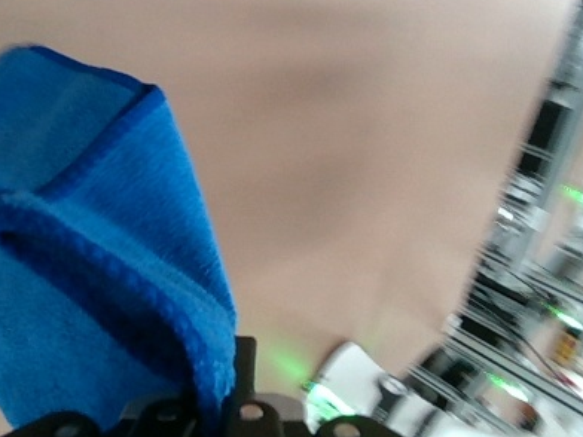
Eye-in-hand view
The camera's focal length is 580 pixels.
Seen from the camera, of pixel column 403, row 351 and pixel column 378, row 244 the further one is pixel column 403, row 351.
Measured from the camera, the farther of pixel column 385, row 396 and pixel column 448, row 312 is pixel column 448, row 312.
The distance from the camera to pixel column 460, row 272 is sixty inches.
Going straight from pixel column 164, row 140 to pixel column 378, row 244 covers thirty-four inches.
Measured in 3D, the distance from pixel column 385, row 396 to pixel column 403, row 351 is fifteen inches.
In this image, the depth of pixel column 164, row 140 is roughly eight inches.
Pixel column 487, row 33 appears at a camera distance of forty-one inches.
